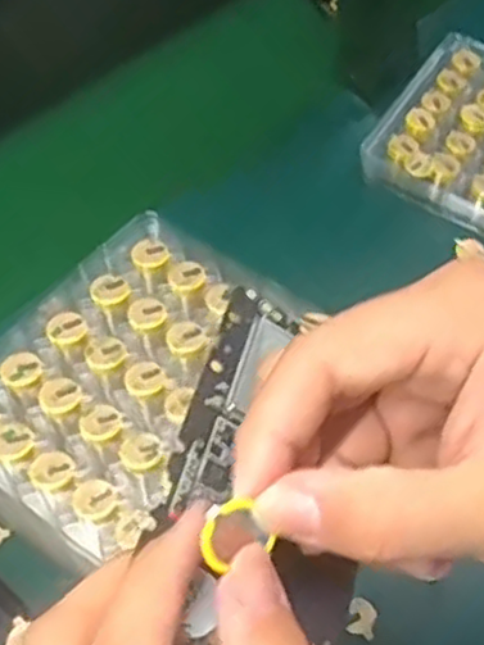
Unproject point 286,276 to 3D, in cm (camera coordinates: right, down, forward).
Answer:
(3.9, -3.7, 72.2)

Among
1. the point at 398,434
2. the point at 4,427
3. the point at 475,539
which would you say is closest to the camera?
the point at 475,539

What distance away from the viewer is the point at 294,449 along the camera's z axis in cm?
22.2

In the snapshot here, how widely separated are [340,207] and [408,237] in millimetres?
61

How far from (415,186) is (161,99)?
263 mm

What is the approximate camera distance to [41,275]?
2.731 feet

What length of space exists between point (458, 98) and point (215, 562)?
0.470 m

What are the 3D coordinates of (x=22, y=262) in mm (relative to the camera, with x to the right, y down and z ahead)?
(-205, -54, 858)

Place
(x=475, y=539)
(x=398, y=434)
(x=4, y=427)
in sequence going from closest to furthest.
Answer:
(x=475, y=539) < (x=398, y=434) < (x=4, y=427)

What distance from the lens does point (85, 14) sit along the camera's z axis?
115.5 centimetres

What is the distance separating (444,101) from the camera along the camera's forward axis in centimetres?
59.5

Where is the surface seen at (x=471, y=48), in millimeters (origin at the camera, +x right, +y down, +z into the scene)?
(168, -198, 628)

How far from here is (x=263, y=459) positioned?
0.718ft

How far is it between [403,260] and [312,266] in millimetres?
81

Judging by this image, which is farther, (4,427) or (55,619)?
(4,427)

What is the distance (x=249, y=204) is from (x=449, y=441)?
1.670 feet

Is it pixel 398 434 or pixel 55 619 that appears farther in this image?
pixel 398 434

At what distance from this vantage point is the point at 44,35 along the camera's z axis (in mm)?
1166

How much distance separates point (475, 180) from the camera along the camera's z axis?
559 mm

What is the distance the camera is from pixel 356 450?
0.249 m

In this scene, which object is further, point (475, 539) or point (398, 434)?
point (398, 434)

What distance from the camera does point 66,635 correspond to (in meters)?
0.217

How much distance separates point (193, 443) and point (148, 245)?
0.799 ft
